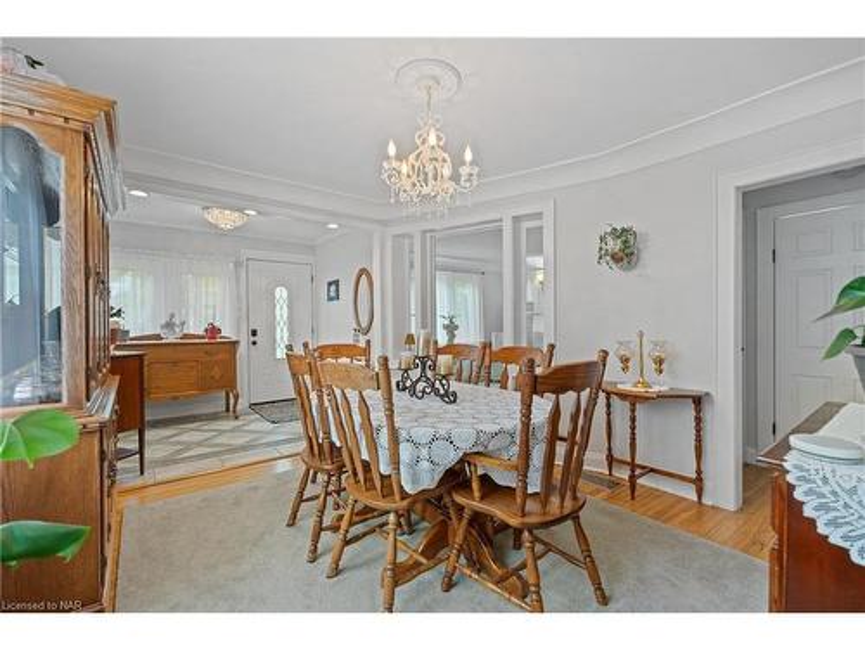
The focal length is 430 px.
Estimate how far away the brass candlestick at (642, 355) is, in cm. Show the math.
Opposite edges: (638, 330), (645, 389)
Actual size ≈ 38.9 cm
Size in the image = √((645 − 638)² + (389 − 330)²) = 59 px
Distance from the camera = focal length × actual size / size in the image = 430 × 38.9 / 59 = 283.5 cm
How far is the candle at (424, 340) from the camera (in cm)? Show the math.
Opposite edges: (424, 328), (424, 356)
Actual size ≈ 15.0 cm
Size in the image = 356 − 328 = 28 px
Distance from the camera = focal length × actual size / size in the image = 430 × 15.0 / 28 = 230.4 cm
